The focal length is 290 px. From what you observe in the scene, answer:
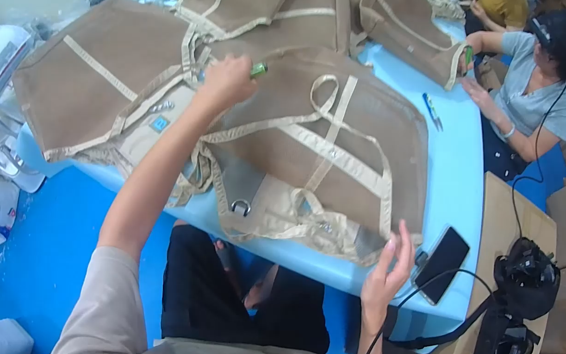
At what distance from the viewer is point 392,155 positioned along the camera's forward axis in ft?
1.934

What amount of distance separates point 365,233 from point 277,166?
0.694 ft

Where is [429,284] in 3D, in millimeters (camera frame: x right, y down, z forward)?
(291, 203, 472)

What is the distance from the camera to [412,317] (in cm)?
65.5

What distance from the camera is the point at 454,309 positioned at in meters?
0.463

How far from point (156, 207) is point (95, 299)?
0.153 metres

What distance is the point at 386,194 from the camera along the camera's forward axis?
0.480 metres

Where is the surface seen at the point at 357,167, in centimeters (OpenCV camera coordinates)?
(13.5, -1.8, 50.7)

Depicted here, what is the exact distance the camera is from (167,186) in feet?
1.194

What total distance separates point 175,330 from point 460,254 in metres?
0.656

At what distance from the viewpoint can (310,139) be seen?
0.521 metres

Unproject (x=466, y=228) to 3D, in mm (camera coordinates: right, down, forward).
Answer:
(420, 107, 540)

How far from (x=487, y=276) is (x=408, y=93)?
1.686ft

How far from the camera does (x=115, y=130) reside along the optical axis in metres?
0.497

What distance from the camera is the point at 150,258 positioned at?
3.709ft

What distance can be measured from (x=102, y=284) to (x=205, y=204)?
0.280 metres

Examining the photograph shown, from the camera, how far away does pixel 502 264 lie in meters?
0.546

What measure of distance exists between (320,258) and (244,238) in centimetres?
13.5
